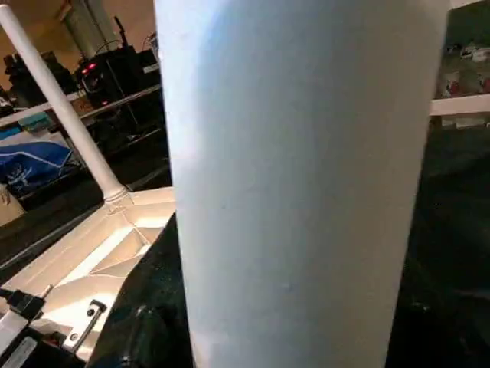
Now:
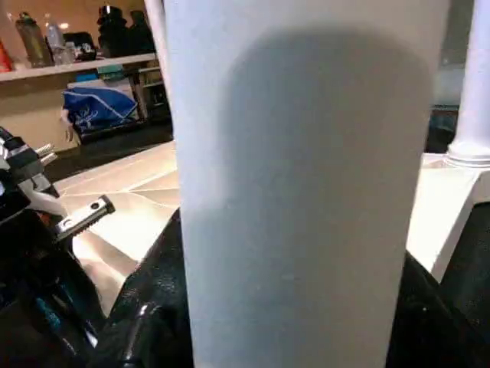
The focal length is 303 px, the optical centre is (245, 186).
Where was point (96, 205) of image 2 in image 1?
[91, 311]
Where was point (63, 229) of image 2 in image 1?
[71, 345]
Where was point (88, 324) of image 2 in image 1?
out of view
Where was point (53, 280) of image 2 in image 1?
out of view
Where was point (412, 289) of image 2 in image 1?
on the gripper
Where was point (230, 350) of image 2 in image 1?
out of view
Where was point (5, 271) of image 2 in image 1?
out of view
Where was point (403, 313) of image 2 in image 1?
on the gripper
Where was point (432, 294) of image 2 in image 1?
on the gripper
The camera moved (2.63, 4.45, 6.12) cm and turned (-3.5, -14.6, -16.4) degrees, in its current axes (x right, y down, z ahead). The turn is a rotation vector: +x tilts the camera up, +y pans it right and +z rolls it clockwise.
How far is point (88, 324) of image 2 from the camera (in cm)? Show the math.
Same point in image 1: out of view, so can't triangulate
Estimated depth ≈ 21.3 cm
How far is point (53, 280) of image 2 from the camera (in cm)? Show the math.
Same point in image 1: out of view, so can't triangulate
Estimated depth ≈ 20.5 cm
